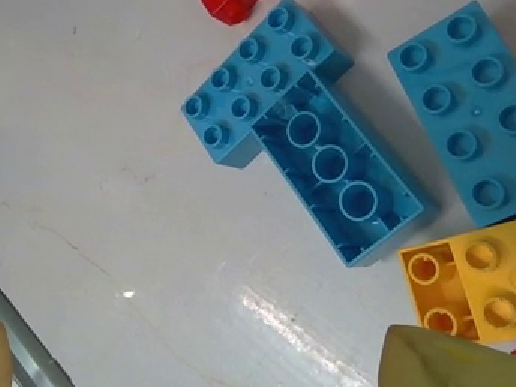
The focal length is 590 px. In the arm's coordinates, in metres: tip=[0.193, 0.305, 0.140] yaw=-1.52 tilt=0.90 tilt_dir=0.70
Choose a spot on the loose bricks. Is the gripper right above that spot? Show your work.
Loose bricks: at (312, 135)
Going straight down, the gripper lands at: (408, 313)
Error right in the image ~ -0.032 m
Error up in the image ~ 0.060 m
Image right, in the arm's axes = (cos(yaw), sin(yaw)) = (cos(-1.52), sin(-1.52)) = (0.051, -0.999)
Image up, in the arm's axes = (-sin(yaw), cos(yaw)) = (0.999, 0.051)
Move = error right * image right + error up * image up = -0.032 * (0.051, -0.999) + 0.060 * (0.999, 0.051) = (0.058, 0.035) m
Target = tip + move = (0.193, 0.305) + (0.058, 0.035) = (0.251, 0.340) m
Length of the move = sqrt(0.058**2 + 0.035**2) = 0.068 m
Lined up (within 0.02 m)? 0.068 >= 0.02, so no
